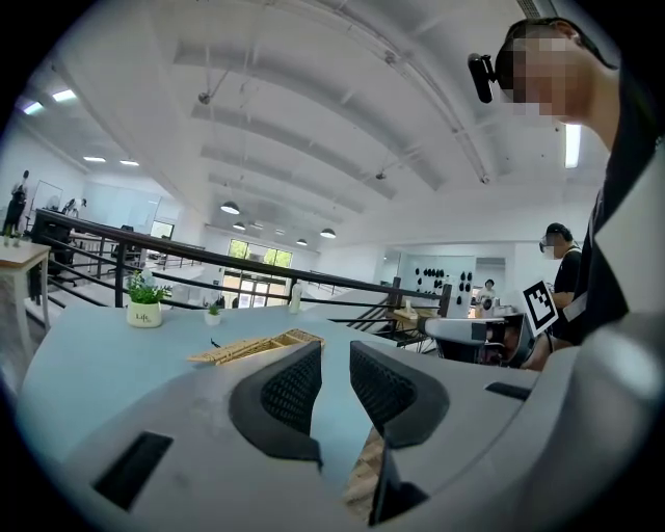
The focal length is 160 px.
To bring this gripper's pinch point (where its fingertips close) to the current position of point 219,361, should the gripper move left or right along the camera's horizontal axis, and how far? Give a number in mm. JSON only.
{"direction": "left", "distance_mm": 229}

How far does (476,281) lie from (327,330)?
5128mm

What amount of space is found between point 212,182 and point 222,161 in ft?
4.77

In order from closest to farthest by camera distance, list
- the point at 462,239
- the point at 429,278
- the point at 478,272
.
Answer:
1. the point at 462,239
2. the point at 478,272
3. the point at 429,278

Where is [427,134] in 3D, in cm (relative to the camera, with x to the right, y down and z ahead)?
(160.8, -227.4, 203.2)

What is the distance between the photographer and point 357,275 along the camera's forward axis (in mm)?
5404

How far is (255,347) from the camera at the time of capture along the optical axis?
12.77 inches

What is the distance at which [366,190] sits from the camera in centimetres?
438.1

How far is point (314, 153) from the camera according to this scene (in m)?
3.18

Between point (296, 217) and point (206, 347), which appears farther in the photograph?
point (296, 217)

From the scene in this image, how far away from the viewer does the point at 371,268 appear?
492.6 centimetres

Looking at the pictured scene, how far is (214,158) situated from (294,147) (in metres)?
2.41

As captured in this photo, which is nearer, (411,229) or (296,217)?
(411,229)

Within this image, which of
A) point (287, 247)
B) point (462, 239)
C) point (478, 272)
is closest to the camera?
point (462, 239)

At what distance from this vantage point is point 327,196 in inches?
195.62

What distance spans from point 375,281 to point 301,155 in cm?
408.4

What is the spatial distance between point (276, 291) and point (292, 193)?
4712 mm

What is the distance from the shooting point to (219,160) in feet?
10.59

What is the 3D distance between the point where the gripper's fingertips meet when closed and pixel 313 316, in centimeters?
93.5

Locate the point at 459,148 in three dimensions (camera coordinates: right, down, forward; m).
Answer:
(2.085, -1.960, 1.848)

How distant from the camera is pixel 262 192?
5037 millimetres

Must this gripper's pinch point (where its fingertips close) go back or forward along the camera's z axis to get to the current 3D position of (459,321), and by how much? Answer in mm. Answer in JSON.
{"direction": "forward", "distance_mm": 38}

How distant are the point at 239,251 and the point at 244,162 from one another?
12.575 feet

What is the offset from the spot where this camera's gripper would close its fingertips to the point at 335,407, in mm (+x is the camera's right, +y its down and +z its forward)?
(-8, 273, 174)

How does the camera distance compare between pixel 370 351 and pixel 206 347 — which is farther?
pixel 206 347

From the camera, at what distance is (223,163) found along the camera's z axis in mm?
3470

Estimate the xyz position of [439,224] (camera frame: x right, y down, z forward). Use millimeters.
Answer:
(2373, -912, 3164)
